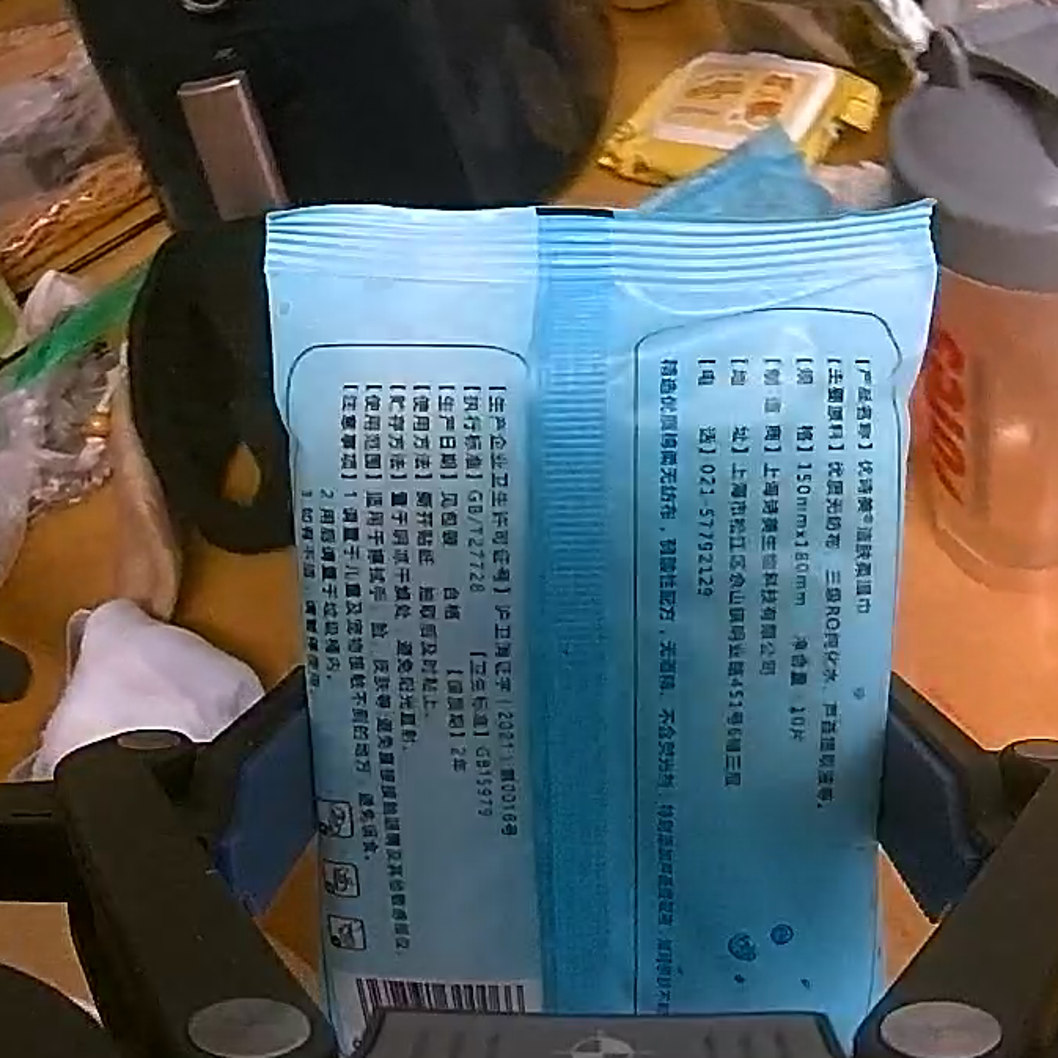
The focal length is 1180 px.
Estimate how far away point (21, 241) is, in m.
0.664
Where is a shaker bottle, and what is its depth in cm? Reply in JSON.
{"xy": [1055, 151], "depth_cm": 26.5}
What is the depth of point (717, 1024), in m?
0.062
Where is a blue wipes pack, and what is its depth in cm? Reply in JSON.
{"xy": [601, 456], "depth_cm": 11.9}
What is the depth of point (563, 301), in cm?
12.0
